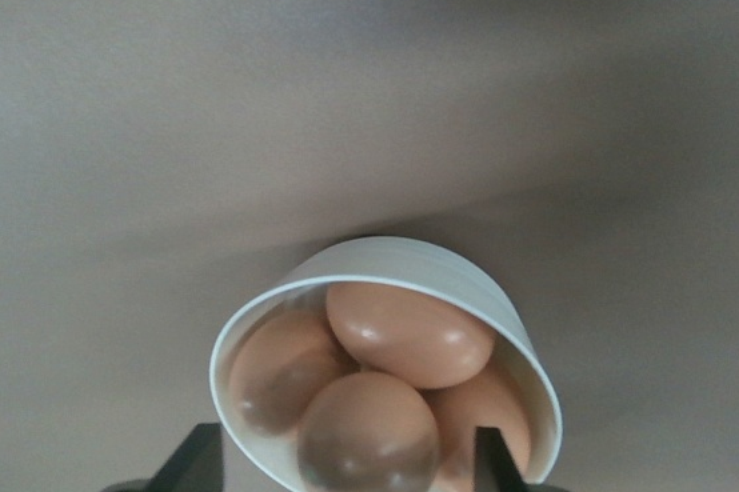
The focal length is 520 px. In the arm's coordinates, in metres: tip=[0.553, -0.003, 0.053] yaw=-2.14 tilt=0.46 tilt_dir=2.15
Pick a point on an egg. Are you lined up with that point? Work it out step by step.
Egg: at (367, 448)
Going straight down, the gripper lands at: (352, 447)
Offset right in the image ≈ 0.008 m
Offset up in the image ≈ 0.016 m
Image right, in the arm's axes = (cos(yaw), sin(yaw)) = (cos(-2.14), sin(-2.14)) = (-0.539, -0.842)
Image up, in the arm's axes = (-sin(yaw), cos(yaw)) = (0.842, -0.539)
Move = offset right × image right + offset up × image up = 0.008 × (-0.539, -0.842) + 0.016 × (0.842, -0.539) = (0.009, -0.015) m
Goal = tip + move = (0.553, -0.003) + (0.009, -0.015) = (0.562, -0.018) m
Distance to move = √(0.009² + (-0.015)²) = 0.017 m
Lined up (within 0.02 m)? 0.017 < 0.02, so yes
